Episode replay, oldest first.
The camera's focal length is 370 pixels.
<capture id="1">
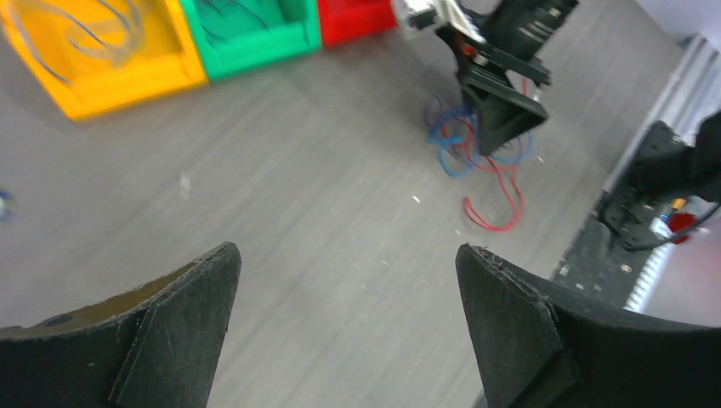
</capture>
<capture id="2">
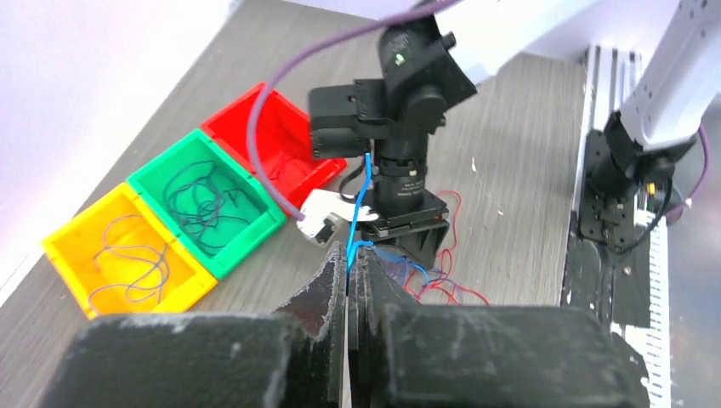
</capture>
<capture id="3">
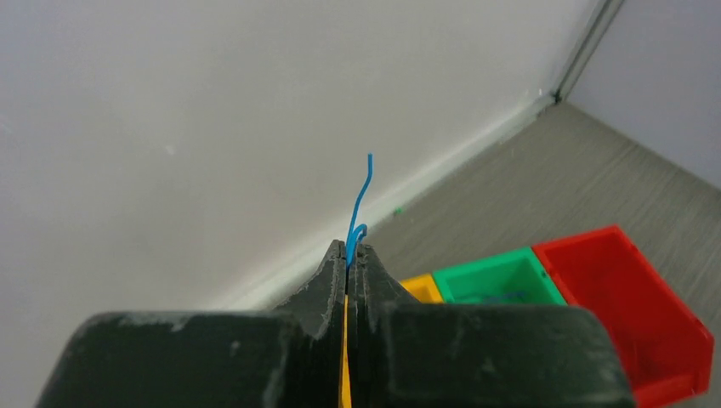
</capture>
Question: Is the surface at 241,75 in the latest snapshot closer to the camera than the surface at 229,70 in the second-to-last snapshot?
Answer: yes

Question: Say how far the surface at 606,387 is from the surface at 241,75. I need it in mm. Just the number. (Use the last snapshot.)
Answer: 279

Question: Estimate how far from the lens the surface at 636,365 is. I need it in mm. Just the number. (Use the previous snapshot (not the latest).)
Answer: 434

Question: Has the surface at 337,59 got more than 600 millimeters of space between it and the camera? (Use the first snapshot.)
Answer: no

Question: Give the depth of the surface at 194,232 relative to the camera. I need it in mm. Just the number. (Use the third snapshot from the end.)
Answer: 349

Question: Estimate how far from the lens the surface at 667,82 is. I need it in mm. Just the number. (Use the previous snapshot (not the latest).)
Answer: 351

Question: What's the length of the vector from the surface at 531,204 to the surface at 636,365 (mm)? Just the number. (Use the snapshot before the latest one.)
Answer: 234

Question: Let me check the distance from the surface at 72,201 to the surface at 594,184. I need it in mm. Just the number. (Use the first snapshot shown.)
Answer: 597

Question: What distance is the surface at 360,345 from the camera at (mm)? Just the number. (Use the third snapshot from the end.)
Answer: 371

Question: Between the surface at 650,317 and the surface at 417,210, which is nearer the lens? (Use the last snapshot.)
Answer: surface at 650,317

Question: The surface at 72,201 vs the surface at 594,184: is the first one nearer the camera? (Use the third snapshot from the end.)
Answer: yes

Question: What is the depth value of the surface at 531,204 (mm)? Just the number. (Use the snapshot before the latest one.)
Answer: 542

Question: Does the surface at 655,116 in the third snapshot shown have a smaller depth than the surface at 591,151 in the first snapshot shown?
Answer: no

